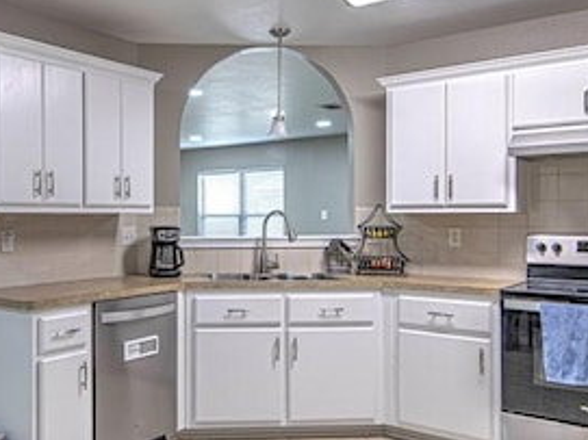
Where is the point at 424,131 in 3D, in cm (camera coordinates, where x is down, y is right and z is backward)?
(-53, 73, -390)

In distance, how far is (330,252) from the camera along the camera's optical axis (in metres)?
4.22

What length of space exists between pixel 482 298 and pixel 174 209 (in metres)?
1.90

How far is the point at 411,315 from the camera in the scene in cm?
368

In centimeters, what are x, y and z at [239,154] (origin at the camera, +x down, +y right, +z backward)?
(-118, -104, -1134)

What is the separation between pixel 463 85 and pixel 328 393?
6.25 feet

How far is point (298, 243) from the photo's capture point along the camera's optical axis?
4.22 m

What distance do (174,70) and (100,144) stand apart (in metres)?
1.00

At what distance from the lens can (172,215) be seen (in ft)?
13.4

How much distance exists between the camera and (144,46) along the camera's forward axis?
4050 mm

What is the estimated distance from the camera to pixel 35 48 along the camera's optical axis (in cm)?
293

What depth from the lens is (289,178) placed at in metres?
11.1

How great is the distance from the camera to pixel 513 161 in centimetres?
370

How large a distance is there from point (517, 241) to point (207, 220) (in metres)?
8.02

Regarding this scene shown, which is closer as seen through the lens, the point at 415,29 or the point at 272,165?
the point at 415,29

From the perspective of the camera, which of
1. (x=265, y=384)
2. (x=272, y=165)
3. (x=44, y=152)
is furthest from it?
(x=272, y=165)

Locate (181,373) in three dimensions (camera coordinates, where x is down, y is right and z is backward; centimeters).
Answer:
(87, -66, -352)

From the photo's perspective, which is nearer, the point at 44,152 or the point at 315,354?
the point at 44,152

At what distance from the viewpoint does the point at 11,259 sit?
316cm

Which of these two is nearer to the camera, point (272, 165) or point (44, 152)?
point (44, 152)

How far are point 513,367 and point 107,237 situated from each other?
2342 millimetres

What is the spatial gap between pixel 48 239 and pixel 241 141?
25.5ft

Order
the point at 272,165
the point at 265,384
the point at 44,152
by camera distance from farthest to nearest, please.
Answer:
the point at 272,165, the point at 265,384, the point at 44,152
